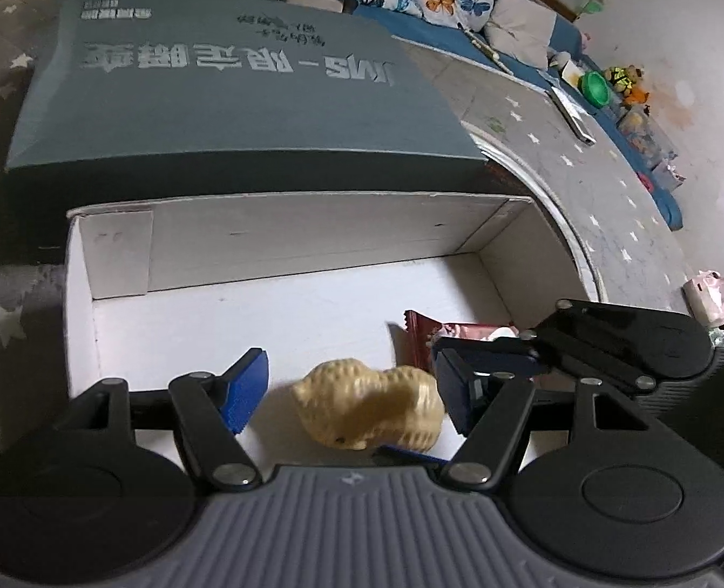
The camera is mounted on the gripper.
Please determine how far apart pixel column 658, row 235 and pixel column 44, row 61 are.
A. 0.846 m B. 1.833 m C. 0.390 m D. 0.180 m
A

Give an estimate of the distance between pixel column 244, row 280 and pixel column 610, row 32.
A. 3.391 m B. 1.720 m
A

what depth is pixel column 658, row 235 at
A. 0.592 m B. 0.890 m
A

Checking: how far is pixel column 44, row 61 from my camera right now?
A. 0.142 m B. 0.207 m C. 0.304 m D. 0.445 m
A

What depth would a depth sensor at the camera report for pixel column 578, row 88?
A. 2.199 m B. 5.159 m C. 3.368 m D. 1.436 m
A

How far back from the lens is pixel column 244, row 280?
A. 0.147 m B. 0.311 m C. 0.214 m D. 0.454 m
C

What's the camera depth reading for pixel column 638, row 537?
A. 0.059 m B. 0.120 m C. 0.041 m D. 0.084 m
C

